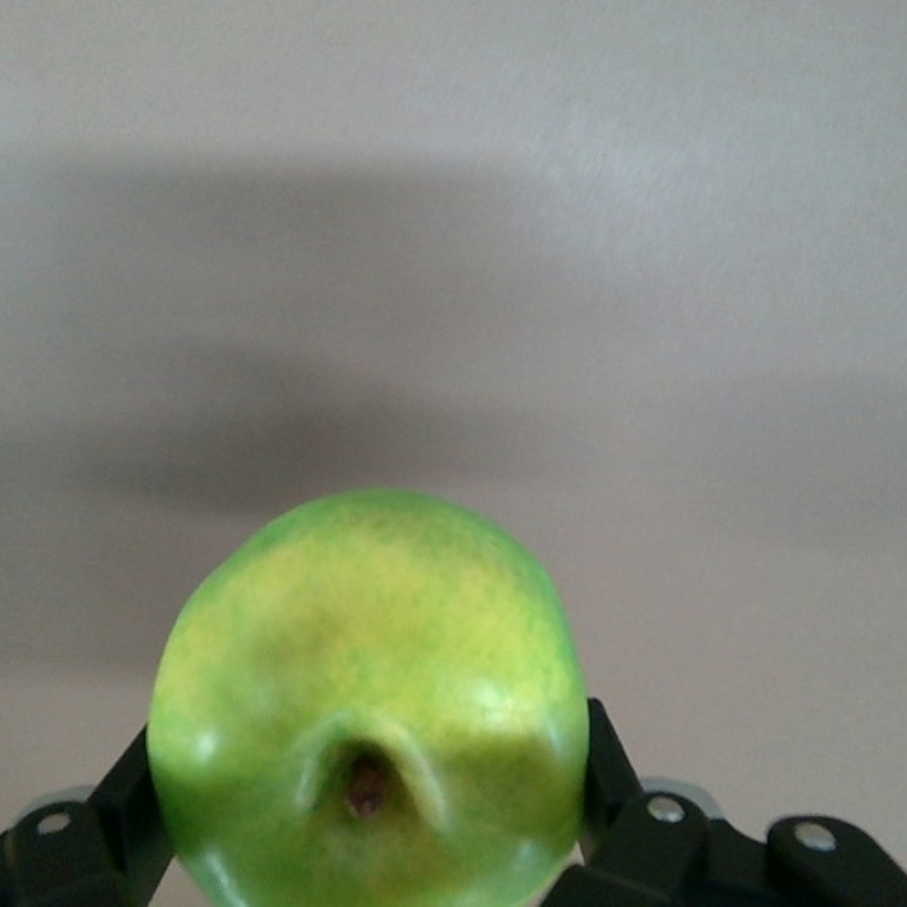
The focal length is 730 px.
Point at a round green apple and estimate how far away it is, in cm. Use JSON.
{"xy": [369, 722], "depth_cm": 11.2}
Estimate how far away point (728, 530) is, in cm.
35.3
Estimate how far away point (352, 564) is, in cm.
12.2
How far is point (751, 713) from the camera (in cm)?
38.8
